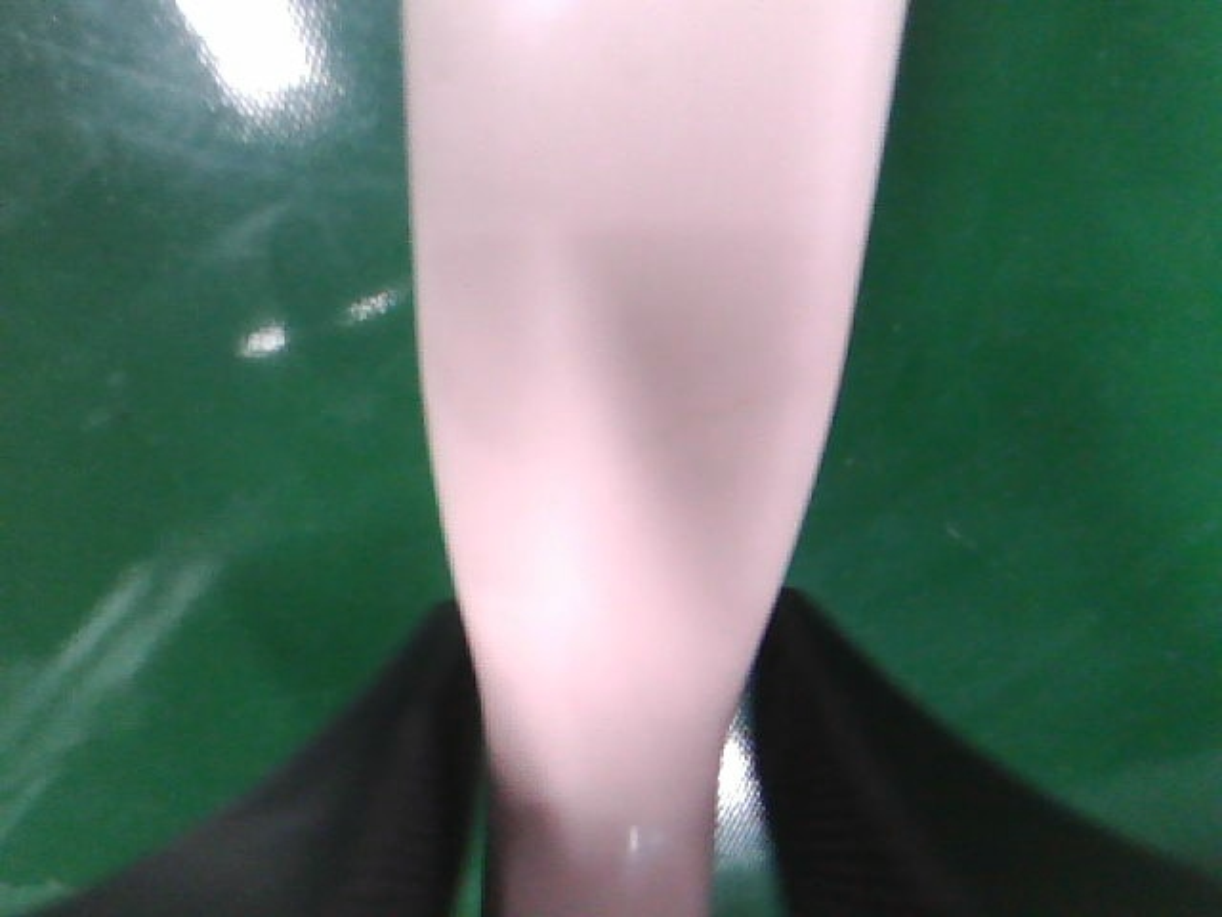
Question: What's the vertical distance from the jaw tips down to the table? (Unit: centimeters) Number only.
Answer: 3.7

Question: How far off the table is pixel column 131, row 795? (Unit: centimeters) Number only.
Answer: 0.0

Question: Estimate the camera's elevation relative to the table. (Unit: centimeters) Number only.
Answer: 13.8

